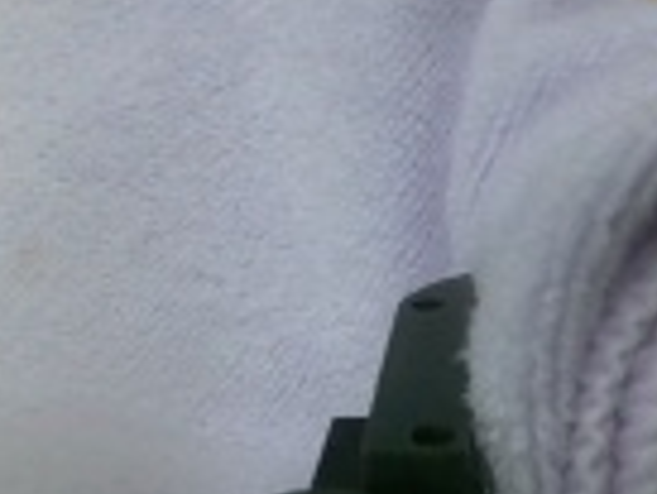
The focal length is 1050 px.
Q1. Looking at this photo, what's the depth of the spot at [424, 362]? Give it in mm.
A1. Around 88 mm.

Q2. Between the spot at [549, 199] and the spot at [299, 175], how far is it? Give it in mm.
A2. Around 86 mm.

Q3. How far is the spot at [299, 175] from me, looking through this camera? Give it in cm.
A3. Around 16.6 cm.

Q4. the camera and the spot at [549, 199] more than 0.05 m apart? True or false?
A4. True.

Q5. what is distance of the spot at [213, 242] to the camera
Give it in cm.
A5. Around 16.8 cm.

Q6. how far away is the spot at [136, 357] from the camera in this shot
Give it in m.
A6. Around 0.161 m.

